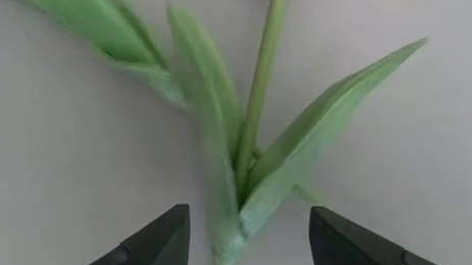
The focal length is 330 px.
Relative to the gripper, how far over to the left or right is the leafy green stem located at (245, 169)?
Answer:
Left by 0.3cm.
The leafy green stem located at (245, 169) is how far from the camera?
Answer:
Approx. 11.1cm.
